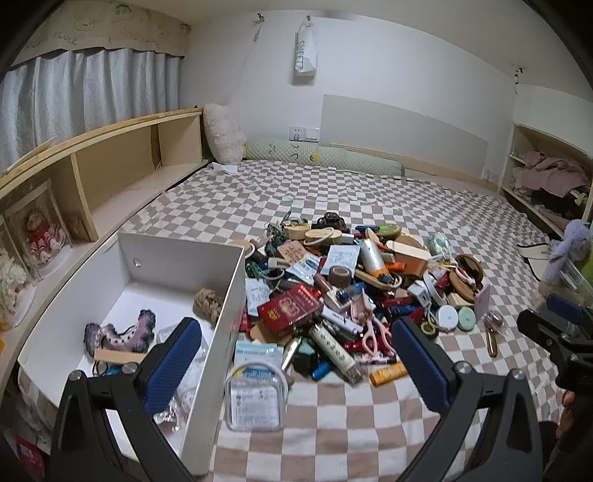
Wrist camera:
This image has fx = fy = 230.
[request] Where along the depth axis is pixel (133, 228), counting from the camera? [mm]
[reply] Approximately 534 mm.
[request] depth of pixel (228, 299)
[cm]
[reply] 25.4 cm from the camera.
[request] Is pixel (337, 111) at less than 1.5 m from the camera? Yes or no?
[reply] Yes.
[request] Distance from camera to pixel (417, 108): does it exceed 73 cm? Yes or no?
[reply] Yes.
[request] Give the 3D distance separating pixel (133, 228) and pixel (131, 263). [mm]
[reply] Looks like 236 mm.
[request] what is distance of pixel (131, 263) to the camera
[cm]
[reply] I'd say 36.7 cm.
